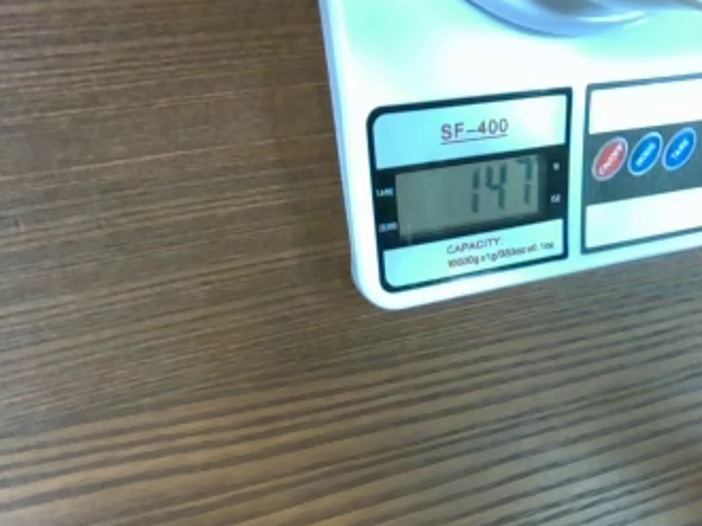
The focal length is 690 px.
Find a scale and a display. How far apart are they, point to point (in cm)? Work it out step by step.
Scale: pixel (543, 113), depth ≈ 21.3 cm
Display: pixel (473, 192), depth ≈ 21.3 cm
Gap across the image ≈ 3.3 cm
Depth gap = 21.3 - 21.3 = 0.0 cm
Total distance = √(gap across the image² + depth gap²) = √(3.3² + 0.0²) = 3.3 cm
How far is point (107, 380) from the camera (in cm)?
20.5
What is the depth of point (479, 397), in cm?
25.4
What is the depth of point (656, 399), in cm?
28.6
